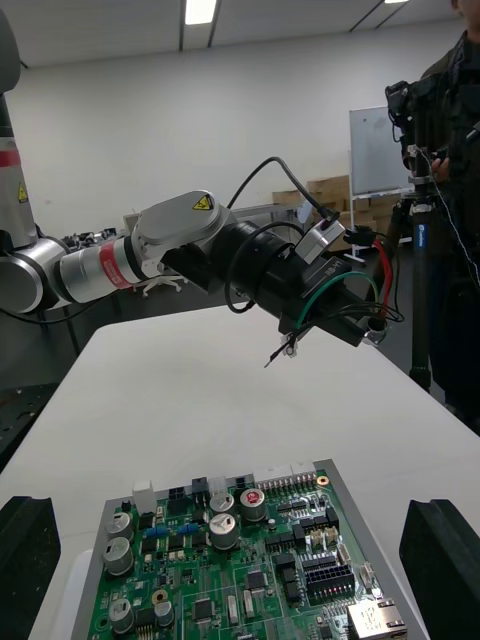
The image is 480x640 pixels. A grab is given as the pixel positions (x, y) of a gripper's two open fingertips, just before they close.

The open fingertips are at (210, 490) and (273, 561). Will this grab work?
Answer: No

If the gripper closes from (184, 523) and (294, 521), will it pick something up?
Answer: Yes

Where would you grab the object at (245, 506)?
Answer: [[195, 532], [282, 513]]

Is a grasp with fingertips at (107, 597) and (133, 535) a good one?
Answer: No

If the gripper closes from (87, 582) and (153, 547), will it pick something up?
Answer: Yes

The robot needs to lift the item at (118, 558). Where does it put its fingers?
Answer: [[96, 565], [147, 558]]

